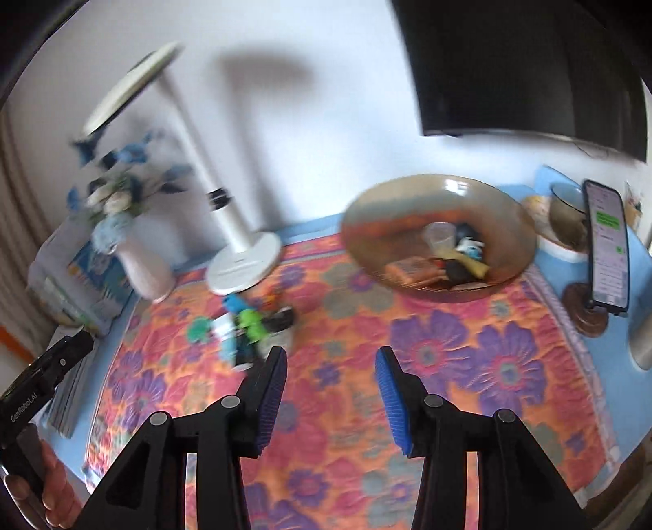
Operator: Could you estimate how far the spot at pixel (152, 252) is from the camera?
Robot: 17in
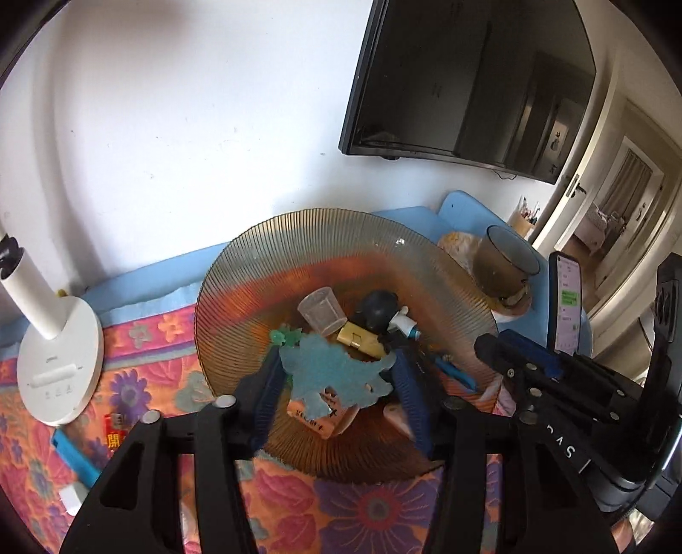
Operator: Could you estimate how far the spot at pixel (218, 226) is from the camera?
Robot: 12in
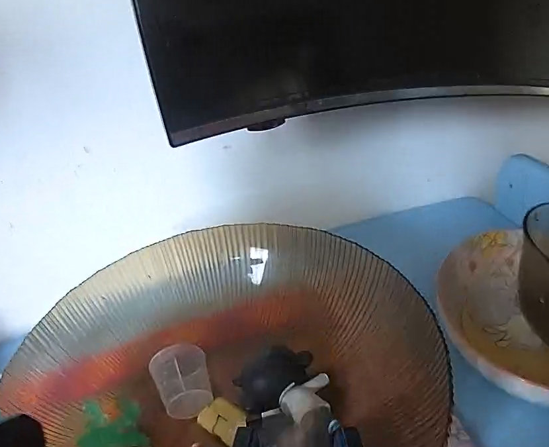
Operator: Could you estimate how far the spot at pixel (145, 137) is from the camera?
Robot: 13in
